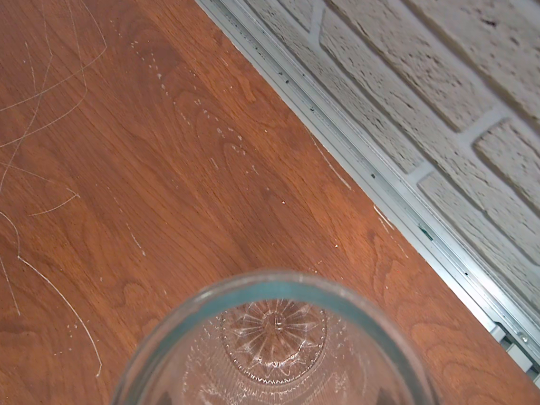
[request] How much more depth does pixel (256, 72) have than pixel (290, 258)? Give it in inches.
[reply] around 1.6 inches
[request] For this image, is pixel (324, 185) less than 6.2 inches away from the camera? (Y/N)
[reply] N
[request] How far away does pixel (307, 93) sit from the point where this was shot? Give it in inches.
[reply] around 13.8 inches
